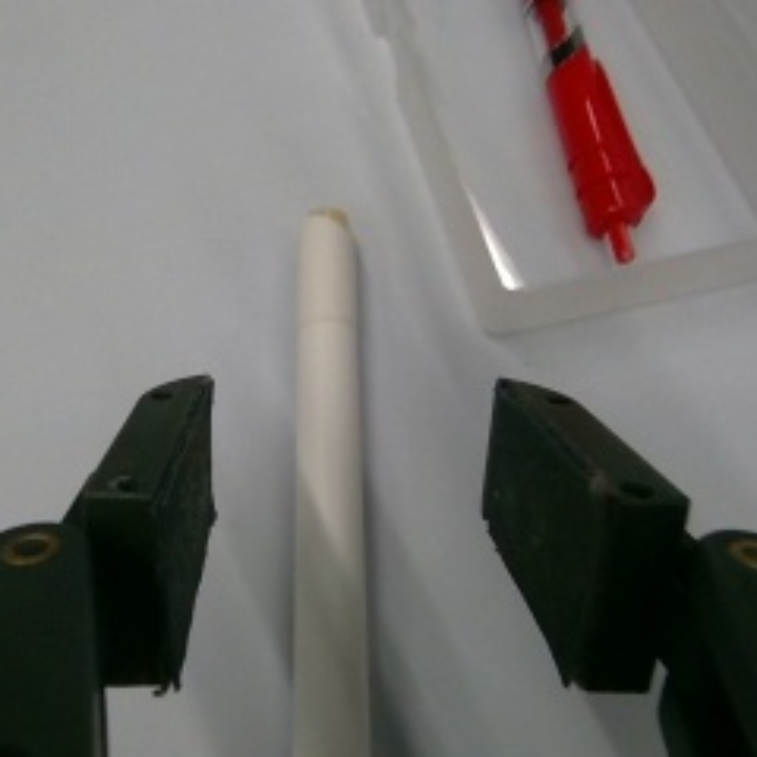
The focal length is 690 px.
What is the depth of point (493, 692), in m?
0.118
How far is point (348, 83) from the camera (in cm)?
17.3
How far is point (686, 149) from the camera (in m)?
0.157
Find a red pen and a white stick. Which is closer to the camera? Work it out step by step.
Red pen: at (610, 181), depth ≈ 14.6 cm
White stick: at (326, 575), depth ≈ 12.0 cm
Depths: 12.0 < 14.6
Closer: white stick
